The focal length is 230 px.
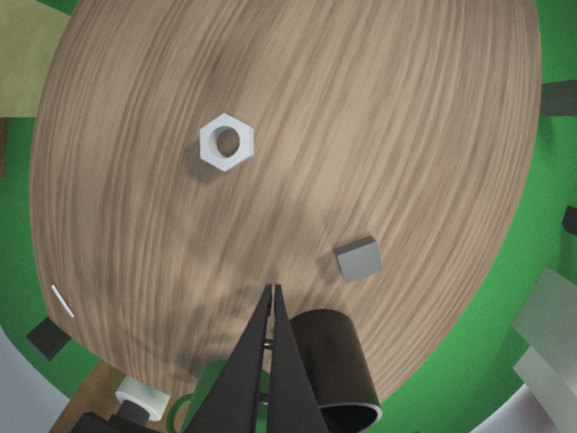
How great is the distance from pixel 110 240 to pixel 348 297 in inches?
8.78

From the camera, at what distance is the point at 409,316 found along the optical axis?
189mm

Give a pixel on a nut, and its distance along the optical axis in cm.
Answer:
[211,140], 13.9 cm

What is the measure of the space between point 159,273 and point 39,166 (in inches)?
8.20

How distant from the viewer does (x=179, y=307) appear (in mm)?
187

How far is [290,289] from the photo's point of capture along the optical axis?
179 millimetres

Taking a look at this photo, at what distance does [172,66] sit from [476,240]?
0.30 meters

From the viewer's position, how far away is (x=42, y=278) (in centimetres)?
19.2

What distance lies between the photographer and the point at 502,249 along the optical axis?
0.86 meters

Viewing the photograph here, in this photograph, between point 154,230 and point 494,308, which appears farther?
point 494,308

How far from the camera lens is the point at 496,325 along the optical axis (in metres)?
1.02

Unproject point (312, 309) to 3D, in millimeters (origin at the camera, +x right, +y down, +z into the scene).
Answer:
(21, 79, 184)

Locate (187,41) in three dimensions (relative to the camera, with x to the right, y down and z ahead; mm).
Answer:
(-76, -133, 128)

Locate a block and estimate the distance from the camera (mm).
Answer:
(359, 259), 158 mm

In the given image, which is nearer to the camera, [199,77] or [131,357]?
[199,77]

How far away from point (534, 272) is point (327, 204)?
189.6 cm

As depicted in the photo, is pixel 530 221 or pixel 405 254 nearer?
pixel 405 254

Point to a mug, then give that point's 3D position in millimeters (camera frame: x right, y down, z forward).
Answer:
(334, 370), at (29, 96, 120)

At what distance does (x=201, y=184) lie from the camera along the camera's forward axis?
0.16 m

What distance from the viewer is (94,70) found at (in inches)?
5.05
